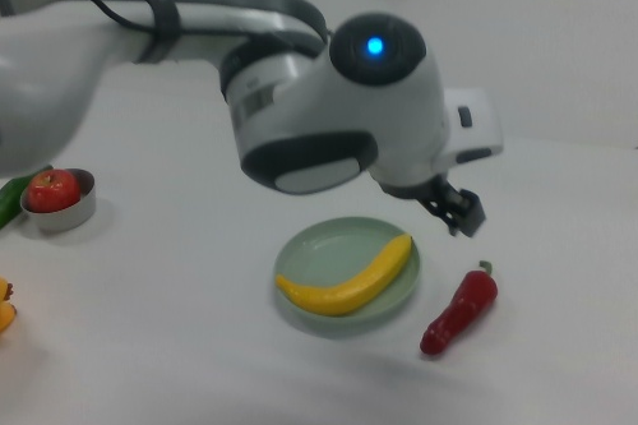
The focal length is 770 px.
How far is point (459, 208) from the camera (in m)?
0.757
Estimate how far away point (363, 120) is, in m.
0.589
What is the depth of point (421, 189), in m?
0.733
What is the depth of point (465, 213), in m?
0.756
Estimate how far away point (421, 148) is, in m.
0.652
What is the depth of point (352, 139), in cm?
60.1
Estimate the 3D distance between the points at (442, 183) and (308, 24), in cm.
21.3
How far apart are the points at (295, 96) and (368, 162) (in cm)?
8.7
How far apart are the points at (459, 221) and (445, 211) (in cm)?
2.7
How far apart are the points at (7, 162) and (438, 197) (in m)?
0.425
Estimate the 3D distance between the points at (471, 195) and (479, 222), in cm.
5.2
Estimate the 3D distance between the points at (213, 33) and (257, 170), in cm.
12.2
